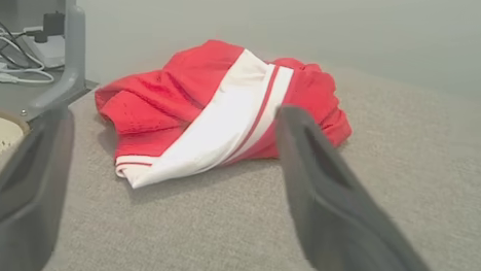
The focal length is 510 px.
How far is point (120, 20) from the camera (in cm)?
102.2
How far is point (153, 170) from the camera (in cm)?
32.2
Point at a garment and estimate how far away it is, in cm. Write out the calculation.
Location: (189, 111)
Opposite edges: (114, 126), (333, 80)
Span in the image = √((333 − 114)² + (126 − 80)²) = 224 px
True span ≈ 16.5 cm
Depth = focal length × true span / span in the image = 510 × 16.5 / 224 = 37.6 cm
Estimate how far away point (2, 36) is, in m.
1.51
